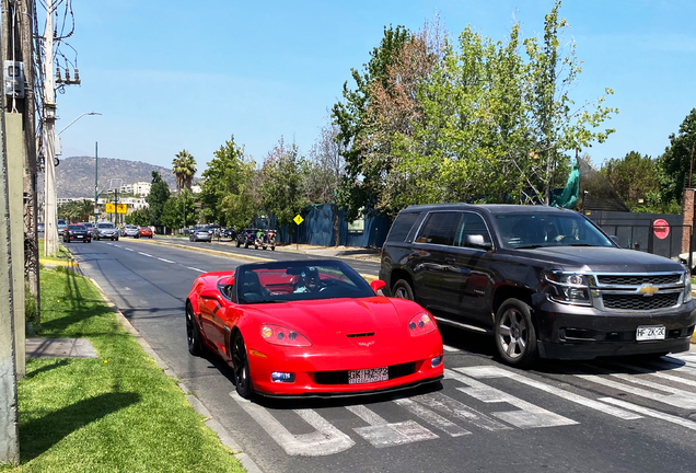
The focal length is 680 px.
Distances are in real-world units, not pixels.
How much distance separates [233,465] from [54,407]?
2.10 m

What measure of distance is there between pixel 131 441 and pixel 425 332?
2.88 m

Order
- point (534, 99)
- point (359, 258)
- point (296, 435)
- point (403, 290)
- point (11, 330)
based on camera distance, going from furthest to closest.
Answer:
1. point (359, 258)
2. point (534, 99)
3. point (403, 290)
4. point (296, 435)
5. point (11, 330)

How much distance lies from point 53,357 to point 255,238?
4645 cm

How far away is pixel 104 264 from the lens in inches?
1123

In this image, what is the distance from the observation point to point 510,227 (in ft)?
28.8

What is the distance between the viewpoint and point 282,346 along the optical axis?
611 cm

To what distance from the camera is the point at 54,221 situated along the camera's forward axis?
95.3 ft

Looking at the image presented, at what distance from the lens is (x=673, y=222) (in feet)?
109

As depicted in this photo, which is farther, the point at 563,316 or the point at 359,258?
the point at 359,258

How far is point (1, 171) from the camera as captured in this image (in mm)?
4367

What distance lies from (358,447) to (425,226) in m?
5.48

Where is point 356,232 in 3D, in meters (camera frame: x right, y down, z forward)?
(0.63, -0.30, 52.69)

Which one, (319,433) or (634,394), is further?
(634,394)

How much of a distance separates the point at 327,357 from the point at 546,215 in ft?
14.4

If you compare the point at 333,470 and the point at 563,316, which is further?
the point at 563,316

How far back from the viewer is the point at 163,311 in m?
13.8

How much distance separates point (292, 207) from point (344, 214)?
5859 millimetres

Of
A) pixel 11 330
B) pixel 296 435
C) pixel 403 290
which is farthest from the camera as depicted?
pixel 403 290

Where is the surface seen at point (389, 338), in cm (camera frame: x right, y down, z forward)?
(37, 93, 623)

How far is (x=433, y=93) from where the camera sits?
105 feet

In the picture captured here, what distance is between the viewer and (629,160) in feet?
229

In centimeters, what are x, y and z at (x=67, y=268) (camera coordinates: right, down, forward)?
(-866, 100, 2106)
